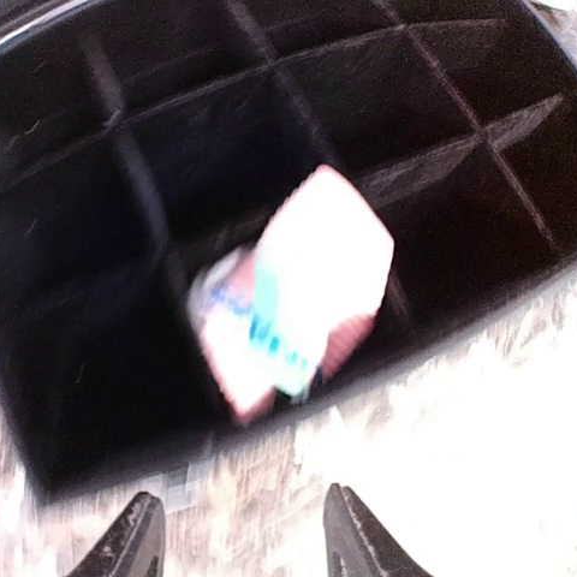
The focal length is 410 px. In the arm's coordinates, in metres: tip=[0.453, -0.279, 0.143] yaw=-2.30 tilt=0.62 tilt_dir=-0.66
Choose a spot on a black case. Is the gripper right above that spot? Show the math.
Black case: pixel (131, 137)
Spot straight below the gripper: (253, 432)
Gap right in the picture ≈ -0.059 m
Gap up in the picture ≈ 0.152 m
Picture right, in the arm's axes = (cos(yaw), sin(yaw)) = (cos(-2.30), sin(-2.30)) = (-0.666, -0.746)
Picture up, in the arm's axes = (-sin(yaw), cos(yaw)) = (0.746, -0.666)
Move = gap right · picture right + gap up · picture up = -0.059 · (-0.666, -0.746) + 0.152 · (0.746, -0.666) = (0.153, -0.057) m
Target = tip + move = (0.453, -0.279) + (0.153, -0.057) = (0.606, -0.336) m
Distance to move = √(0.153² + (-0.057)²) = 0.163 m
Lined up (within 0.02 m)? 0.163 ≥ 0.02, so no
